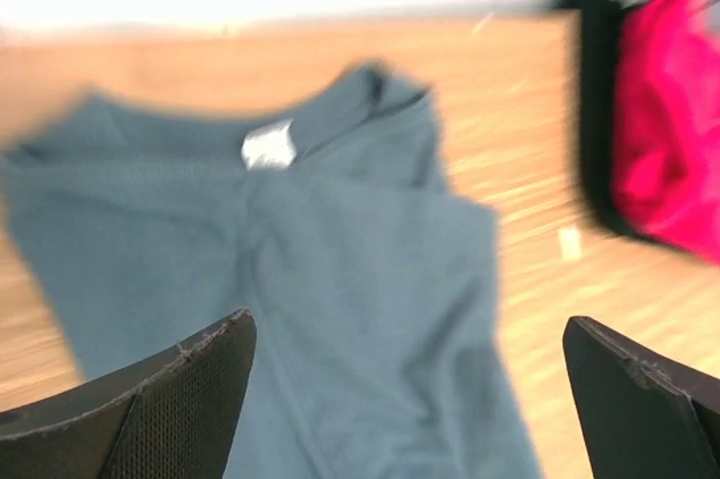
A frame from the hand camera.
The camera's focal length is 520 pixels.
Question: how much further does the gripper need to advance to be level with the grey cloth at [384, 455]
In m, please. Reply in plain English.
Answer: The fingertips would draw level with the grey cloth at [384, 455] after a forward move of 0.03 m.

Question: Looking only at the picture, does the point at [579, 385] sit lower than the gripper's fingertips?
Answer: Yes.

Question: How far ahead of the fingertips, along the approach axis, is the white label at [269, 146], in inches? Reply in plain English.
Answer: Along where the gripper points, the separation between its tips and the white label at [269, 146] is 6 in.

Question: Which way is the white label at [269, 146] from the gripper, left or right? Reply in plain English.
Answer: With the gripper as reference, the white label at [269, 146] sits to the left.

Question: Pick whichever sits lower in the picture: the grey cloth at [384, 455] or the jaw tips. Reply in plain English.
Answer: The grey cloth at [384, 455] is lower in the picture.

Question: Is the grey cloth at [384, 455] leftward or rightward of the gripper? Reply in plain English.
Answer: Relative to the end effector, the grey cloth at [384, 455] falls on the left.

